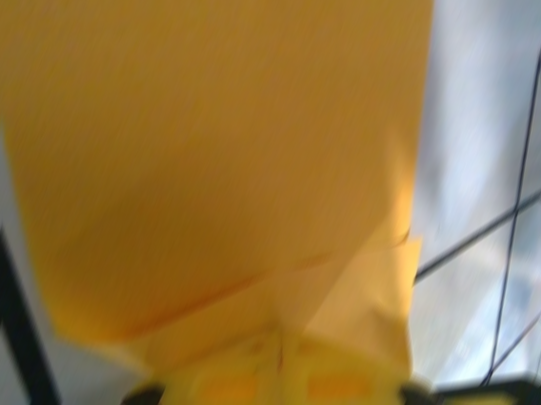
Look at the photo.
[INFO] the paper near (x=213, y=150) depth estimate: 3 inches
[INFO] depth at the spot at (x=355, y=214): 4 inches
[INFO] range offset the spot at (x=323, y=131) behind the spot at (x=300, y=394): 1 inch
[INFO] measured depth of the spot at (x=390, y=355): 5 inches
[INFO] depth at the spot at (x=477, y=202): 6 inches
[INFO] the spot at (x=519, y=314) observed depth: 9 inches
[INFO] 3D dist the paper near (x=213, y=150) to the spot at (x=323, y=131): 1 inch
